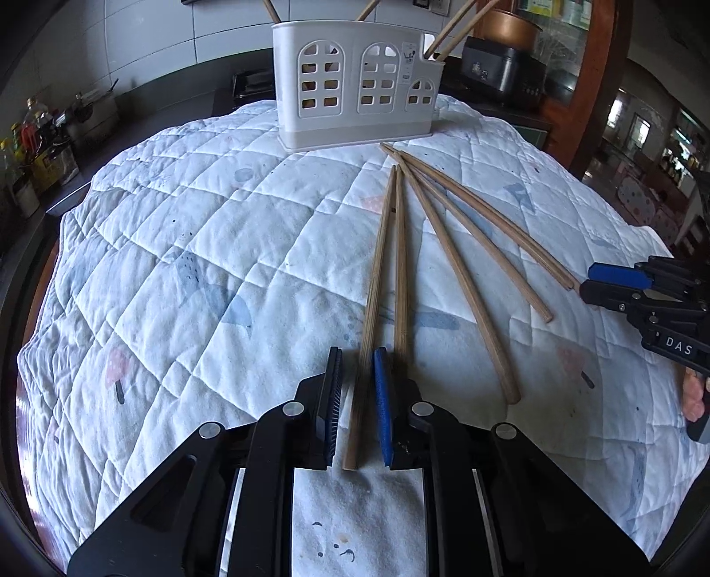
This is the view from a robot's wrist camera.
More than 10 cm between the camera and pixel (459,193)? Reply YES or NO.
YES

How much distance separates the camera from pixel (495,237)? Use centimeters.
19.2 cm

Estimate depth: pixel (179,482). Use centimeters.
4.3 cm

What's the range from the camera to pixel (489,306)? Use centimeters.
15.0 cm

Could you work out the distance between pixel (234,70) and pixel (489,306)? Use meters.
1.015 m

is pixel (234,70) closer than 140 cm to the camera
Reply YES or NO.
YES

